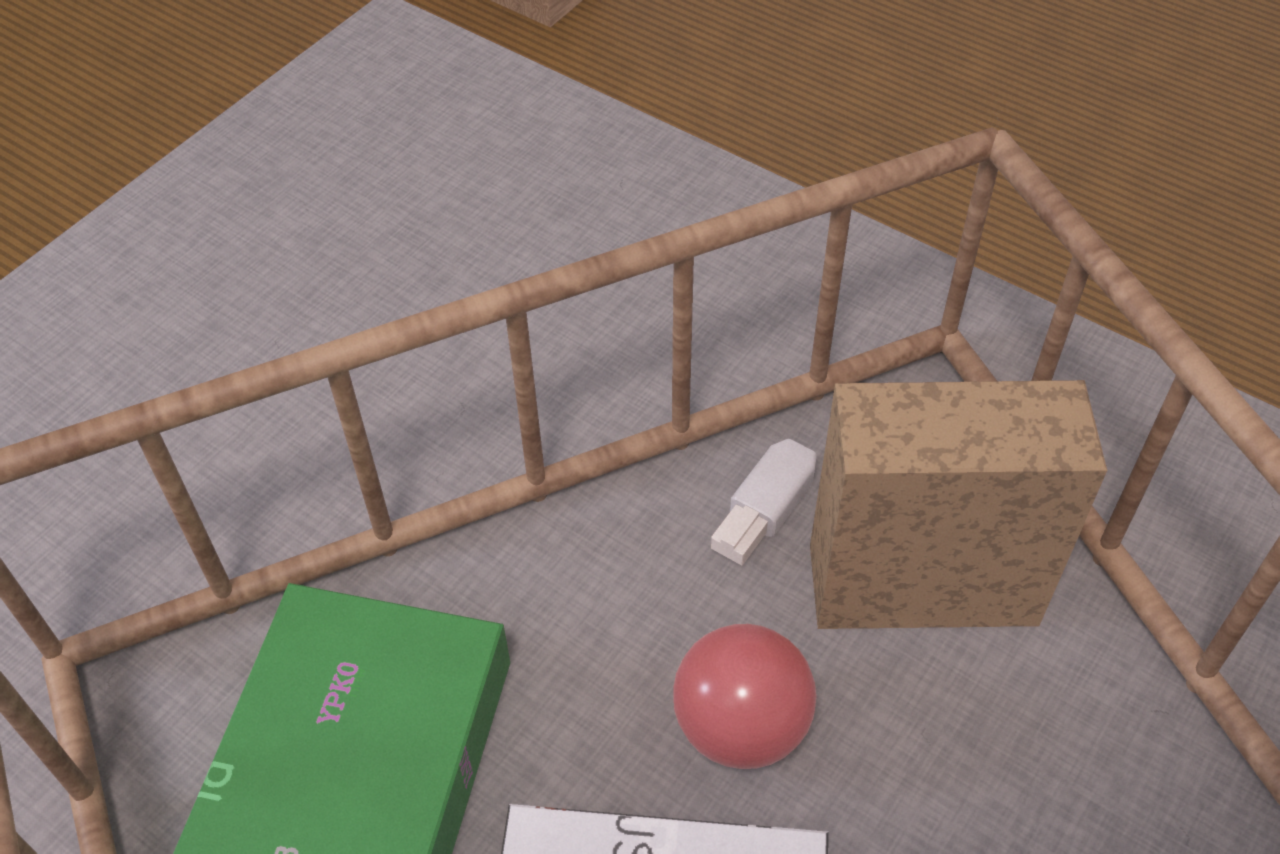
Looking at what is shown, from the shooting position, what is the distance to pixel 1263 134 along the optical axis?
1858 millimetres

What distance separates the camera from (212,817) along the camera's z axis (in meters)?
0.370

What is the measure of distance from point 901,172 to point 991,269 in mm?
1361

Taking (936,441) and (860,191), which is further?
(860,191)

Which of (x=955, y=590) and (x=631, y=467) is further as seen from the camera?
(x=631, y=467)

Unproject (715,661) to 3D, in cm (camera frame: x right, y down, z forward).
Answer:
(2.0, 6.3, 38.1)

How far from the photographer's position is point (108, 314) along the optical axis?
0.510 metres

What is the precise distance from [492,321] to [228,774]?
5.51 inches

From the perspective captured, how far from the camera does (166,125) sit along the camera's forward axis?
1.895 meters

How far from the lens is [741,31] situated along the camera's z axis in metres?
2.000

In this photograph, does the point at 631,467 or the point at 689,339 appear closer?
the point at 689,339

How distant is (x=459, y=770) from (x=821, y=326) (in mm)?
179

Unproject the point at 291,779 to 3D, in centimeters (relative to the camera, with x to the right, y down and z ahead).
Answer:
(-9.3, 9.4, 37.6)

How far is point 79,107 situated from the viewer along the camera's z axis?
1919 mm

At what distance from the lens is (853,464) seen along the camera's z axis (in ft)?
1.195

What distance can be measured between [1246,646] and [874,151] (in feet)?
4.891

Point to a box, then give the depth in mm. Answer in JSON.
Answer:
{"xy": [951, 502], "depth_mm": 374}

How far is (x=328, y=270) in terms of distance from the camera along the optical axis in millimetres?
522
